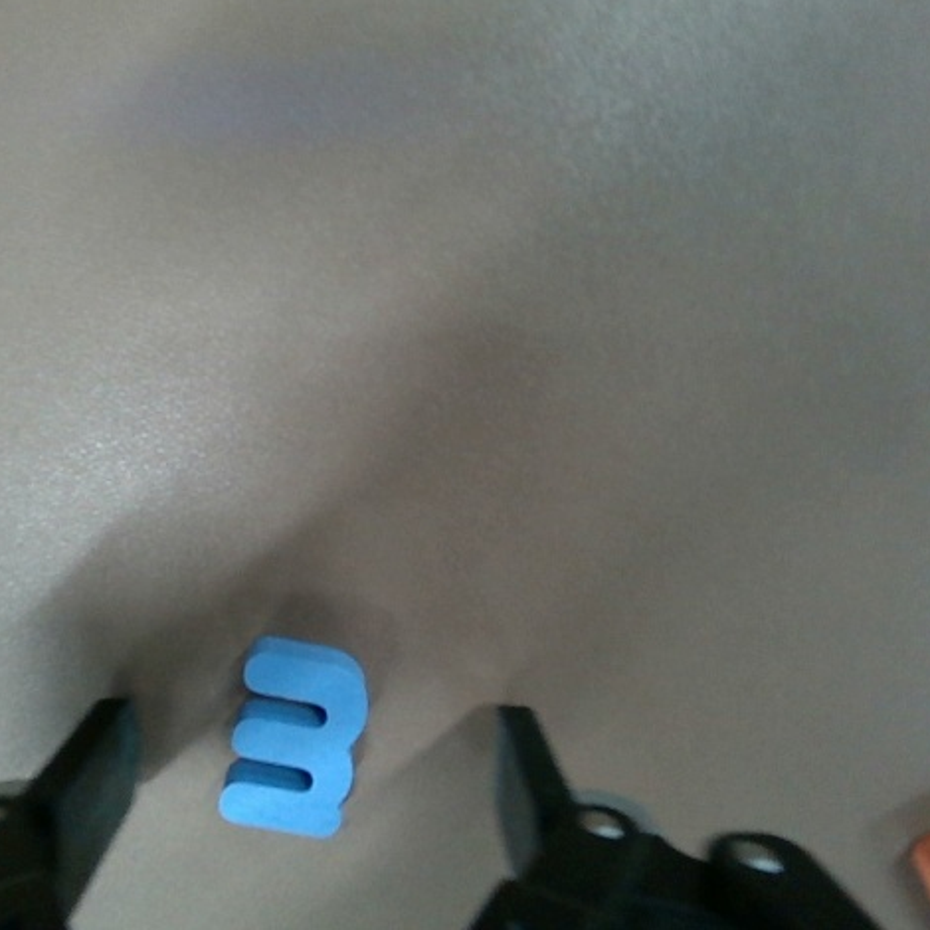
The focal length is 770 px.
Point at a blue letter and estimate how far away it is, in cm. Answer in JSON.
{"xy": [297, 741], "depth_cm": 14.6}
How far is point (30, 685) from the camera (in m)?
0.151
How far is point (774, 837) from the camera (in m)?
0.103
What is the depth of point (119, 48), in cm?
12.8
